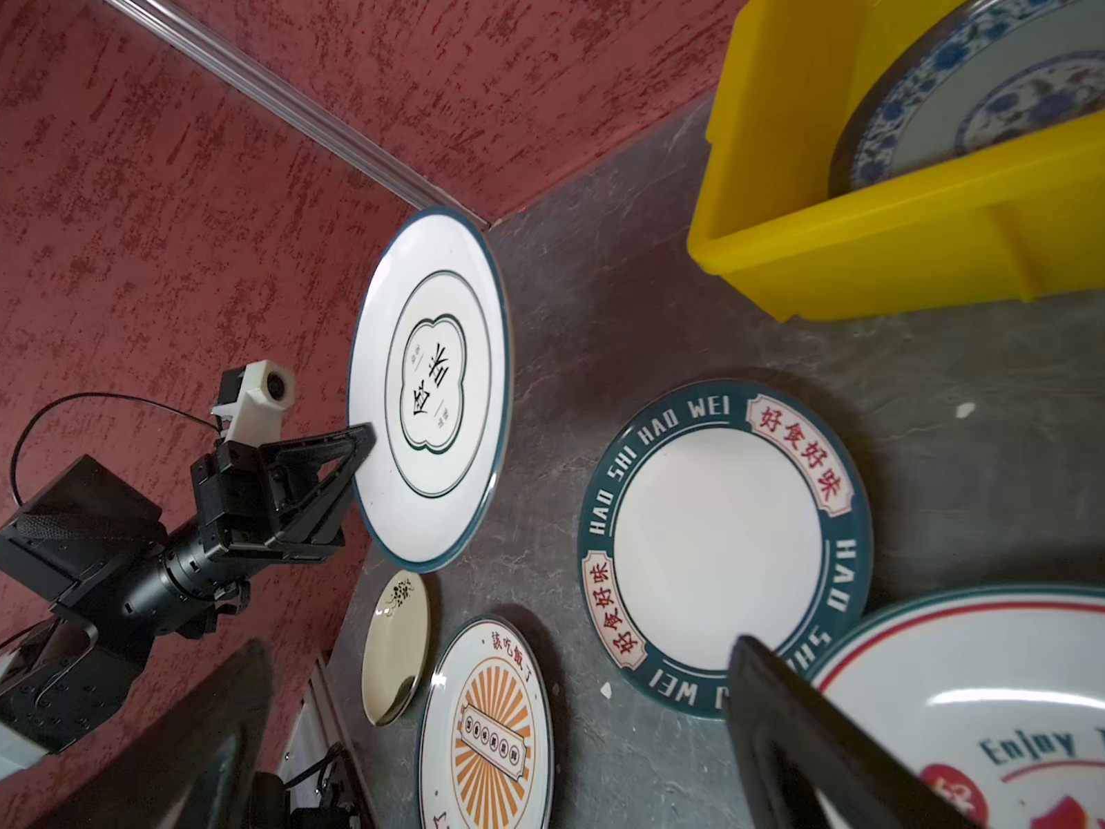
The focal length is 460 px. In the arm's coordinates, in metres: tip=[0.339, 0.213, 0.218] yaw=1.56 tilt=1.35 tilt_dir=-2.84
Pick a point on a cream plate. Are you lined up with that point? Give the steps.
Cream plate: at (1004, 686)
Going straight down, the gripper lands at: (898, 759)
Error right in the image ≈ 0.043 m
Error up in the image ≈ 0.016 m
Image right, in the arm's axes = (cos(yaw), sin(yaw)) = (cos(1.56), sin(1.56)) = (0.011, 1.000)
Image up, in the arm's axes = (-sin(yaw), cos(yaw)) = (-1.000, 0.011)
Move = error right × image right + error up × image up = 0.043 × (0.011, 1.000) + 0.016 × (-1.000, 0.011) = (-0.016, 0.043) m
Target = tip + move = (0.339, 0.213) + (-0.016, 0.043) = (0.323, 0.256) m
Length of the move = √((-0.016)² + 0.043²) = 0.046 m
Lined up (within 0.02 m)? 0.046 ≥ 0.02, so no
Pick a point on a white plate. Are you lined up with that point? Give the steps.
White plate: at (428, 372)
Going straight down, the gripper lands at: (898, 759)
Error right in the image ≈ -0.085 m
Error up in the image ≈ 0.161 m
Image right, in the arm's axes = (cos(yaw), sin(yaw)) = (cos(1.56), sin(1.56)) = (0.011, 1.000)
Image up, in the arm's axes = (-sin(yaw), cos(yaw)) = (-1.000, 0.011)
Move = error right × image right + error up × image up = -0.085 × (0.011, 1.000) + 0.161 × (-1.000, 0.011) = (-0.162, -0.083) m
Target = tip + move = (0.339, 0.213) + (-0.162, -0.083) = (0.177, 0.130) m
Length of the move = √((-0.162)² + (-0.083)²) = 0.182 m
Lined up (within 0.02 m)? 0.182 ≥ 0.02, so no
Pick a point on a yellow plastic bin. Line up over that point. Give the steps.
Yellow plastic bin: at (1036, 217)
Going straight down, the gripper lands at: (898, 759)
Error right in the image ≈ 0.132 m
Error up in the image ≈ 0.128 m
Image right, in the arm's axes = (cos(yaw), sin(yaw)) = (cos(1.56), sin(1.56)) = (0.011, 1.000)
Image up, in the arm's axes = (-sin(yaw), cos(yaw)) = (-1.000, 0.011)
Move = error right × image right + error up × image up = 0.132 × (0.011, 1.000) + 0.128 × (-1.000, 0.011) = (-0.127, 0.133) m
Target = tip + move = (0.339, 0.213) + (-0.127, 0.133) = (0.212, 0.346) m
Length of the move = √((-0.127)² + 0.133²) = 0.184 m
Lined up to begin with (within 0.02 m)? 0.184 ≥ 0.02, so no
